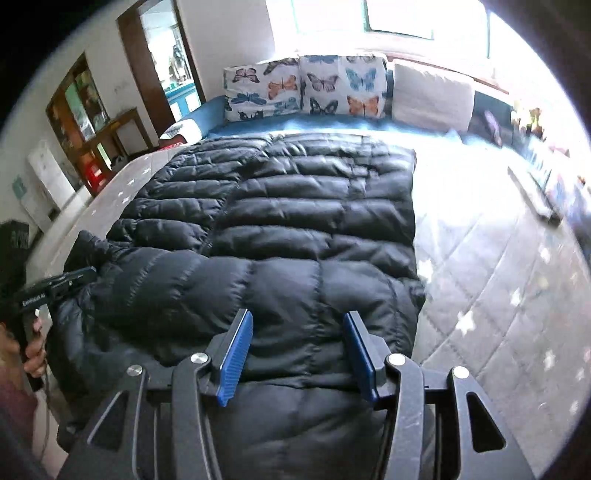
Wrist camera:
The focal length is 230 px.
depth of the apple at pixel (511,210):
Not visible
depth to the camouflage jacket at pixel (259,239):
Not in view
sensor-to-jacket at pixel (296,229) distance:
22.6 centimetres
